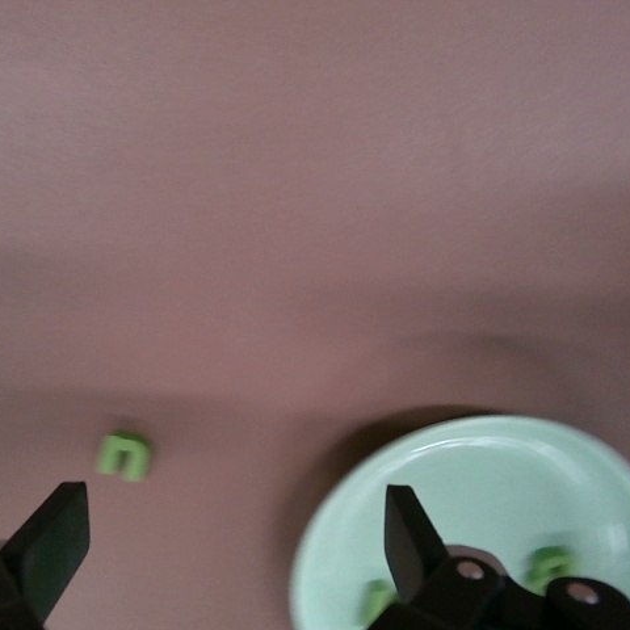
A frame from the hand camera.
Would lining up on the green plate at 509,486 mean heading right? yes
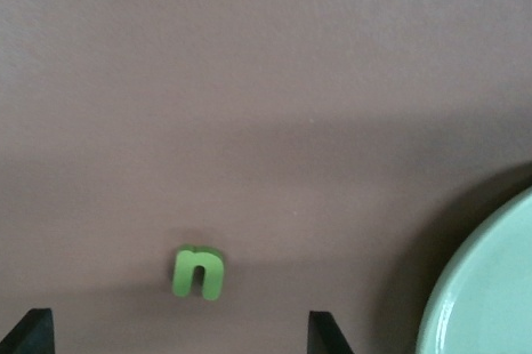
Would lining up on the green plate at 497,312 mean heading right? yes
